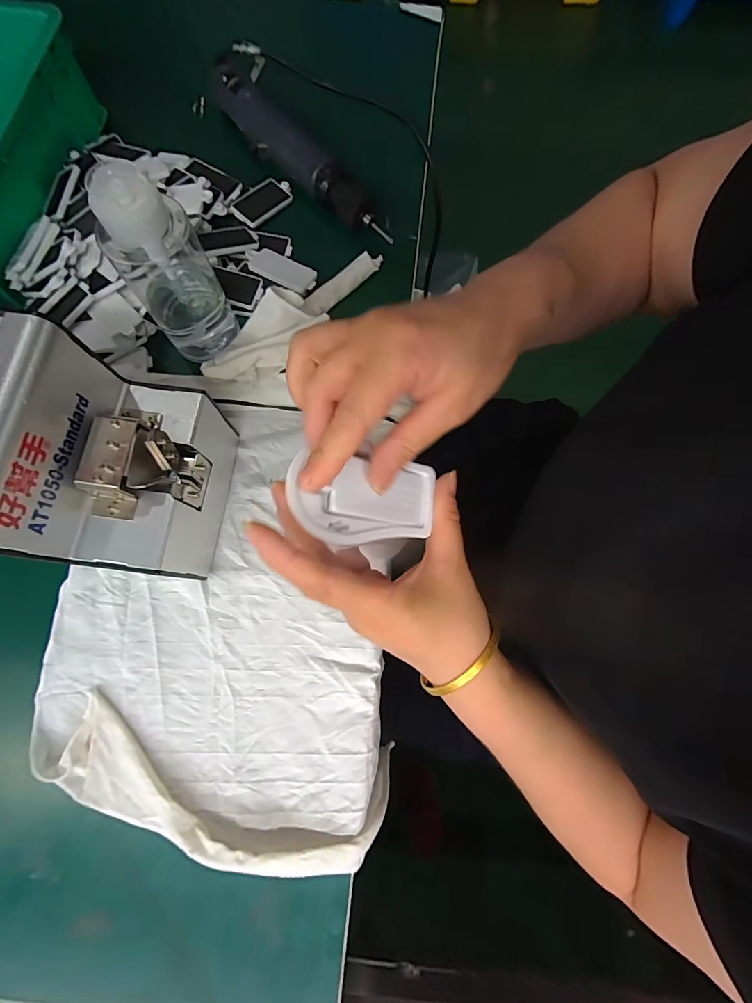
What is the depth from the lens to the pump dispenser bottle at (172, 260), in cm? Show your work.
Edge pixels: (95, 166), (227, 347)
Actual size parallel to the image plane: about 16.7 cm
Apparent size = sqrt((227 - 95)^2 + (347 - 166)^2) = 224 px
Focal length: about 390 px
Depth = focal length * actual size / apparent size = 390 * 16.7 / 224 = 29.1 cm
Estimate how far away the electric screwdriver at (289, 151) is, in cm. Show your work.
Edge pixels: (211, 75), (393, 243)
Actual size parallel to the image plane: about 25.3 cm
Apparent size = sqrt((393 - 211)^2 + (243 - 75)^2) = 248 px
Depth = focal length * actual size / apparent size = 390 * 25.3 / 248 = 39.8 cm
